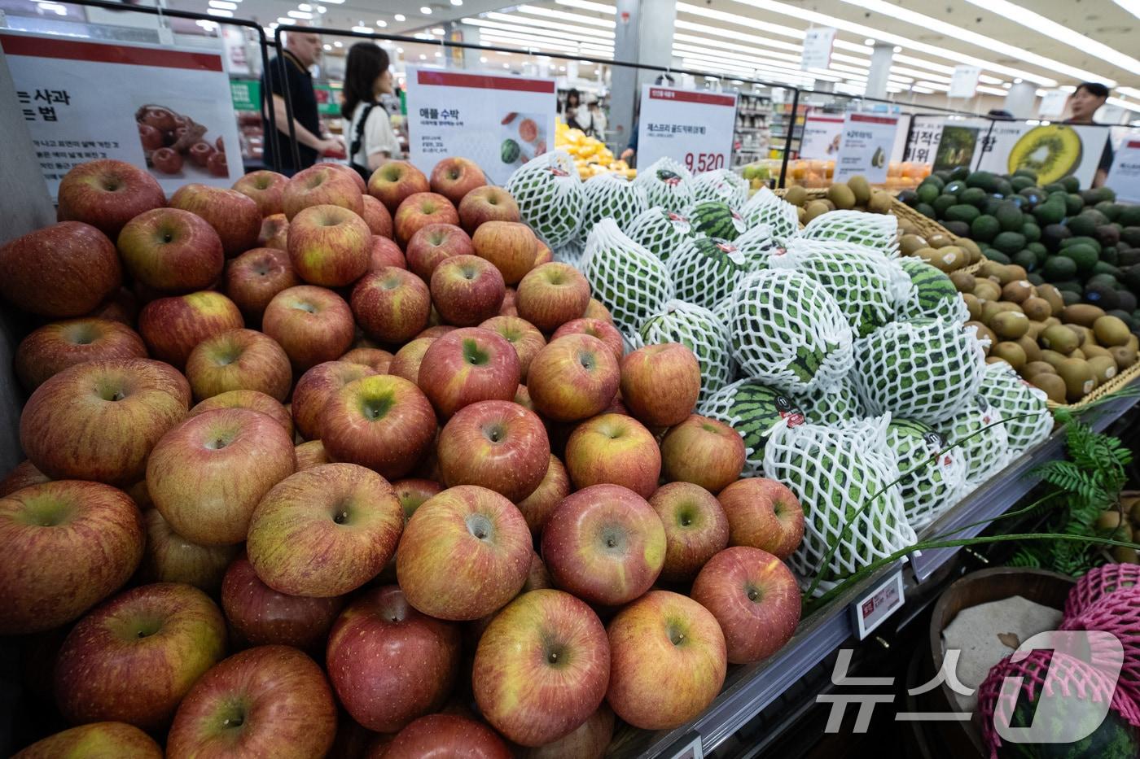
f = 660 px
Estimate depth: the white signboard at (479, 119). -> Roughly 57 inches.
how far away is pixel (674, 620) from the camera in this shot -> Roughly 26 inches.
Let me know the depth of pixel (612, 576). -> Roughly 26 inches.
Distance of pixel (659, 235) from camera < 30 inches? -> Nope.
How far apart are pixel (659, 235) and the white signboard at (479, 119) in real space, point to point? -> Roughly 22 inches.
